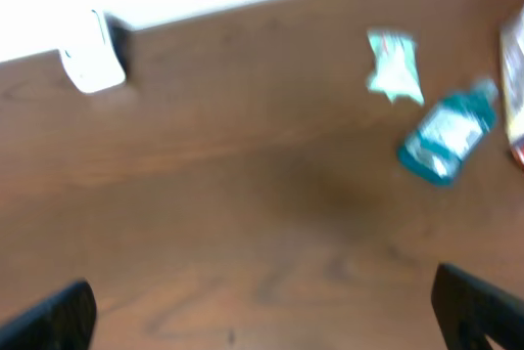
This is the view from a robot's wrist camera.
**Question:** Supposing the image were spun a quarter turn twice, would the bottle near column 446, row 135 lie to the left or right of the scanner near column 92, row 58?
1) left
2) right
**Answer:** 1)

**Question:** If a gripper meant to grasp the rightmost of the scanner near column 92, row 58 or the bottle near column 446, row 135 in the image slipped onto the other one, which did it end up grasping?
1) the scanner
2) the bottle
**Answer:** 1)

